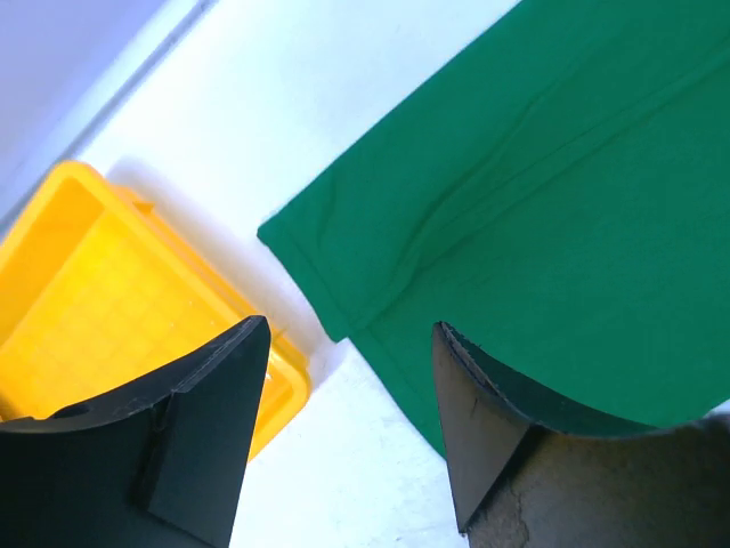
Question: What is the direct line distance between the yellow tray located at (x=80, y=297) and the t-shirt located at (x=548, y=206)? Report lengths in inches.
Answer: ~15.7 in

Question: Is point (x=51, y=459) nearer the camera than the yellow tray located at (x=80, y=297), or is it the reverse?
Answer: point (x=51, y=459)

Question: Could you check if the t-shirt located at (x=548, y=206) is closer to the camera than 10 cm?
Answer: no

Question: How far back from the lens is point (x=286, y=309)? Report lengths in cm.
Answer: ~37.2 cm

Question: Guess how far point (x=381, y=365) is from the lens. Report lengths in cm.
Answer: ~36.4 cm

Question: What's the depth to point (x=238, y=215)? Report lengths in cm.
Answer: ~36.7 cm

